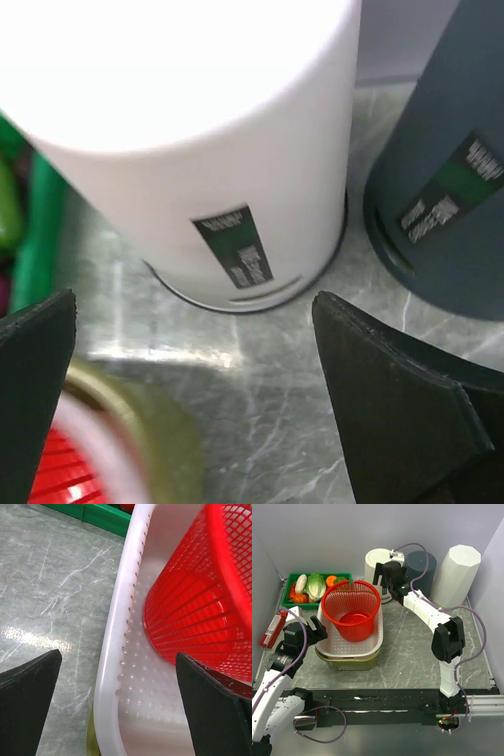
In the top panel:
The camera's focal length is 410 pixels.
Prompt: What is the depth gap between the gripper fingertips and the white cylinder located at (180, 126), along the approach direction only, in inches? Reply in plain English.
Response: Ignoring sideways offset, the white cylinder located at (180, 126) is ahead of the fingertips along the gripper's axis by 1.4 inches.

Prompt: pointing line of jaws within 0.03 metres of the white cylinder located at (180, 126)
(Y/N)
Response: N.

